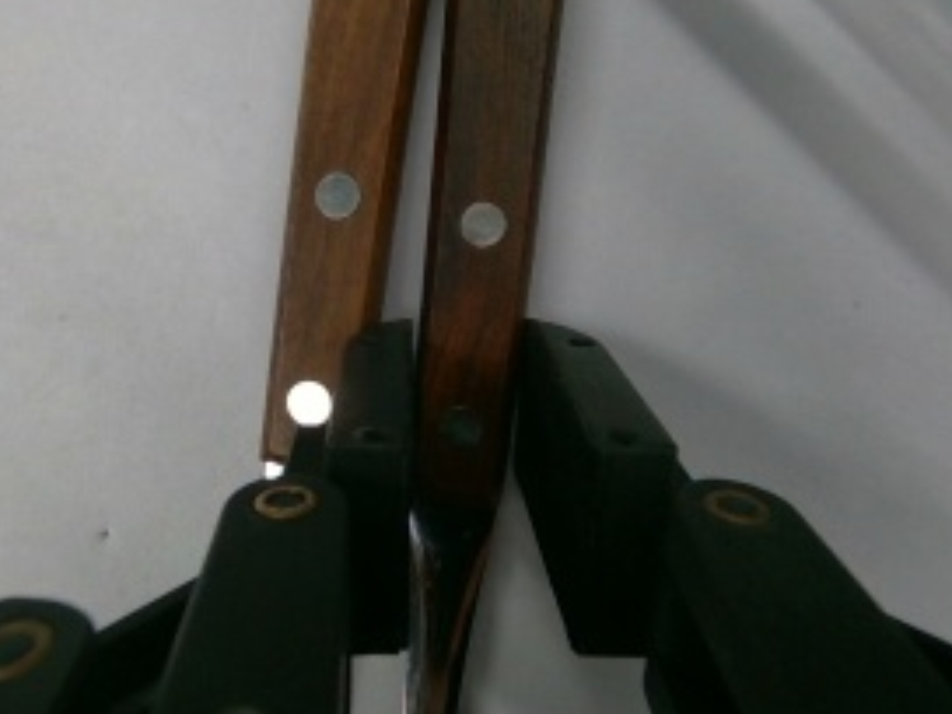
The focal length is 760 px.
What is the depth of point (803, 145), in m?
0.104
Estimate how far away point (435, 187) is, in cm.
8.8
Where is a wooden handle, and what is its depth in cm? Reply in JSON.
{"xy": [369, 12], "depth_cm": 8.6}
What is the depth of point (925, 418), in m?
0.106
